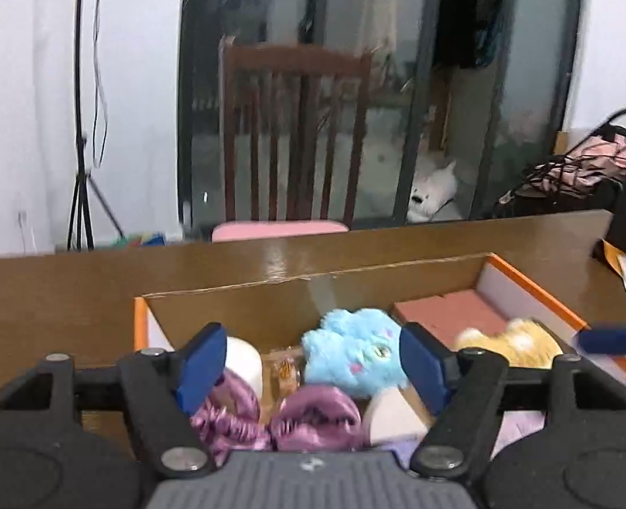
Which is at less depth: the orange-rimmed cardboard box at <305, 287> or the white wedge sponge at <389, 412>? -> Should be the white wedge sponge.
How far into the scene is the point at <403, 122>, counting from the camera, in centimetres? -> It's 214.8 cm away.
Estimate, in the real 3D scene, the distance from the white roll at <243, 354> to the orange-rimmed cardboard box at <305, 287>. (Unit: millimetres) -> ~77 mm
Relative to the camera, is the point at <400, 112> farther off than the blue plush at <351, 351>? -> yes
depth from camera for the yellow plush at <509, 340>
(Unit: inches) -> That's 12.4 in.
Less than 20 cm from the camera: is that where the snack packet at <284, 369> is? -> no
